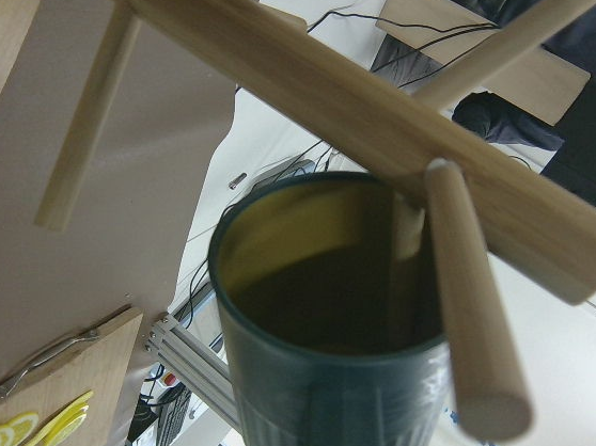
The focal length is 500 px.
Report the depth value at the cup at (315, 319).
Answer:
Roughly 19.6 cm
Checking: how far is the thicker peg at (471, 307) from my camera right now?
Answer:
Roughly 8.0 cm
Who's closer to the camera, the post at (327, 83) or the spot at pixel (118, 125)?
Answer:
The post at (327, 83)
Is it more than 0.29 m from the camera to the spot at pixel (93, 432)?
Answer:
Yes
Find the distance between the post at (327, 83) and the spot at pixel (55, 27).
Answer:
Roughly 23.0 cm
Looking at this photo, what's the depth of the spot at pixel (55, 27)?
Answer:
Roughly 29.4 cm
